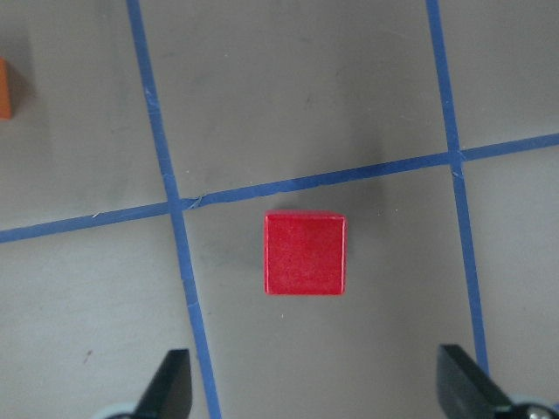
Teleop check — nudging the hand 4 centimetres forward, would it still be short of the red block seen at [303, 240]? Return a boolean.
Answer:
true
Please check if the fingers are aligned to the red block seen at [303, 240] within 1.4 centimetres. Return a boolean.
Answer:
false
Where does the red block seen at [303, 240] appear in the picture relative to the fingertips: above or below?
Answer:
above
